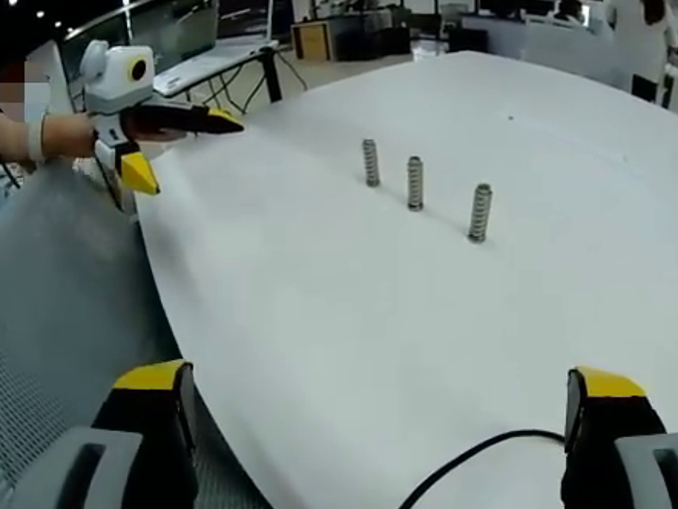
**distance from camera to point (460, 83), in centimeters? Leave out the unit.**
65.8

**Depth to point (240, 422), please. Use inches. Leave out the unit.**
7.8

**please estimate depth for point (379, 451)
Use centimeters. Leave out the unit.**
17.2

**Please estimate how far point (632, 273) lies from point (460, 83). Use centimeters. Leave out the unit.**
62.1

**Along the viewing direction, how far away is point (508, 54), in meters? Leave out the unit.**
3.323

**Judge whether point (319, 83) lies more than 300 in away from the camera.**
No.

